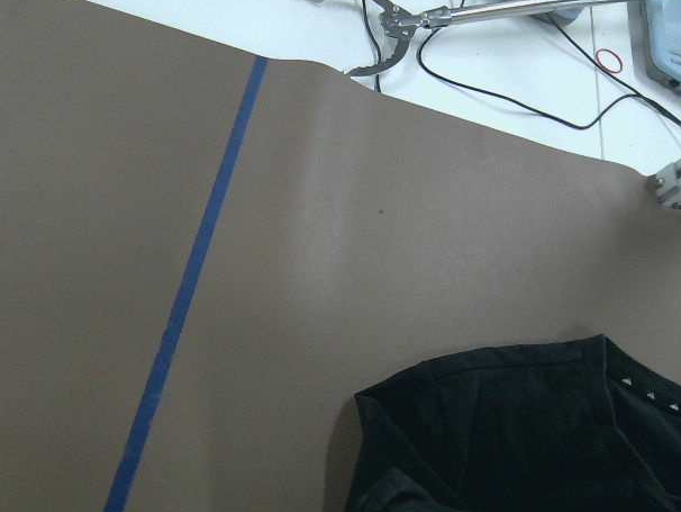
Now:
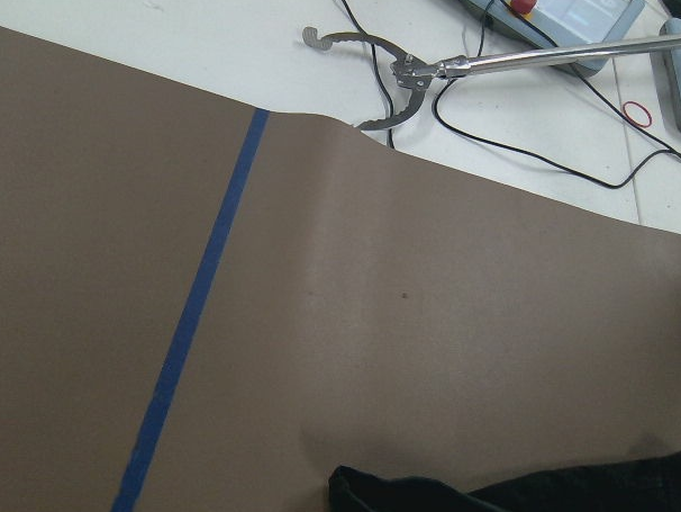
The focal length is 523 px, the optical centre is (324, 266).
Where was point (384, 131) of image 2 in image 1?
[372, 76]
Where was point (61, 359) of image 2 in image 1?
[108, 255]
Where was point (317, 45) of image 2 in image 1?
out of view
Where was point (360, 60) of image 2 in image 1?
[351, 11]
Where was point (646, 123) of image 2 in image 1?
[617, 69]
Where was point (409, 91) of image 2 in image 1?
[395, 40]
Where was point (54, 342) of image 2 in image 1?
[102, 242]
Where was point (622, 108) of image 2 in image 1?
[595, 55]
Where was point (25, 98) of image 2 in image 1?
[63, 47]
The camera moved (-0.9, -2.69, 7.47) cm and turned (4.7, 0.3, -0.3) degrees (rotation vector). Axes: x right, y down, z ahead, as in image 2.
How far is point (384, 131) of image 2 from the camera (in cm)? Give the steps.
Same point in image 1: (372, 76)
Lens distortion: small
With the camera's turn undone = (372, 76) rotated by (-4.7, -0.3, 0.3) degrees = (369, 124)
Disparity in x = 369 − 384 = -15 px
Pixels from centre = 369 − 324 = 45 px
Depth = (focal length × move right − pixels from centre × move ahead) / disparity = (523 × (-0.9) − 45 × 7.47) / (-15) = (-470.7 − 336.15) / (-15) = -806.85 / (-15) = 53.8 cm
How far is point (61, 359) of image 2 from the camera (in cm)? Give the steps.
Same point in image 1: (108, 255)
Lens distortion: small
With the camera's turn undone = (108, 255) rotated by (-4.7, -0.3, 0.3) degrees = (104, 297)
Disparity in y = 297 − 359 = -62 px
Pixels from centre = 297 − 266 = 31 px
Depth = (focal length × move down − pixels from centre × move ahead) / disparity = (523 × (-2.69) − 31 × 7.47) / (-62) = (-1406.87 − 231.57) / (-62) = -1638.44 / (-62) = 26.4 cm
